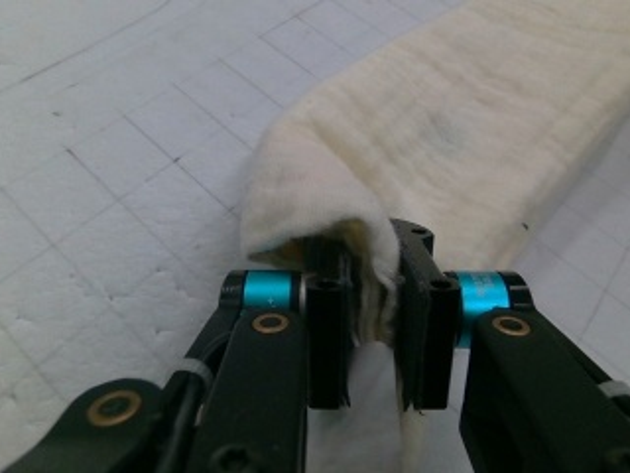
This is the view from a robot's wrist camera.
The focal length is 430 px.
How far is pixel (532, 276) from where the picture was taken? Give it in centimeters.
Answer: approx. 12.5 cm
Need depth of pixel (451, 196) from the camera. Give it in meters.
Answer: approx. 0.105 m
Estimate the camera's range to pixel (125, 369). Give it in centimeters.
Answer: approx. 10.0 cm
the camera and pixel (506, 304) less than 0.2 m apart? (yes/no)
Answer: yes
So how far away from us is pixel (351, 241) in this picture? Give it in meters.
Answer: approx. 0.089 m
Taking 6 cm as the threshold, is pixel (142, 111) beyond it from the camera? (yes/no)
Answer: yes
